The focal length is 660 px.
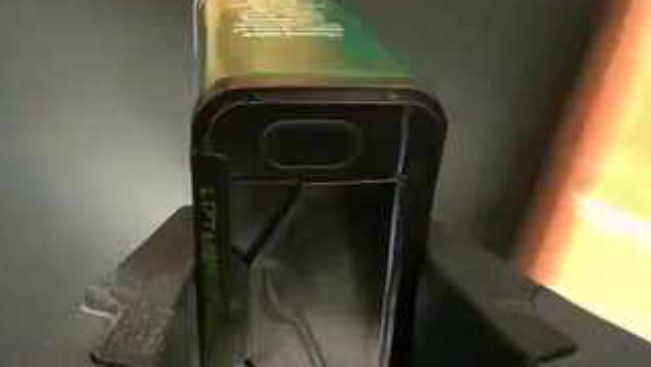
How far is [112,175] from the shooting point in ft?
1.105

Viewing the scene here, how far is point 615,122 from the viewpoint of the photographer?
12.46 inches

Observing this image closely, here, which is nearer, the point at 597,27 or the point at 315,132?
the point at 315,132

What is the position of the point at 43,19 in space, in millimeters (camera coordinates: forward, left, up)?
(334, 153, 89)

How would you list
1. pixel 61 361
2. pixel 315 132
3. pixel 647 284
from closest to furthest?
pixel 61 361
pixel 315 132
pixel 647 284

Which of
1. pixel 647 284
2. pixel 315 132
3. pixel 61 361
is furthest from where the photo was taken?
pixel 647 284

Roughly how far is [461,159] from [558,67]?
0.064 m

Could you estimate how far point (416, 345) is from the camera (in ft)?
0.302

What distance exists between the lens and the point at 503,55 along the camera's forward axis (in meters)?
0.330

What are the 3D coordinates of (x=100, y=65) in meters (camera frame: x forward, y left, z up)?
(0.334, 0.120, 0.062)

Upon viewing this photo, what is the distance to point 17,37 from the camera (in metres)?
0.335

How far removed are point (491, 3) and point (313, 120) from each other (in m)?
0.276

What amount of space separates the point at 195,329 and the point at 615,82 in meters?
0.276

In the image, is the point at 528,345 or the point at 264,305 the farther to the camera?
the point at 264,305

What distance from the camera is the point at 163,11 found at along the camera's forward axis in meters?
0.333

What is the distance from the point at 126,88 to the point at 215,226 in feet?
0.898

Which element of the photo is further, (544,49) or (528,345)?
(544,49)

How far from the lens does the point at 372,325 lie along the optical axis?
0.302 feet

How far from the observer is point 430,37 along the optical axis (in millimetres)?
330

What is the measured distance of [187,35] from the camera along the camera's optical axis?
0.334 m

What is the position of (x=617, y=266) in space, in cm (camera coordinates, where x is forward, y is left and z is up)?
(31.9, -13.0, -3.7)
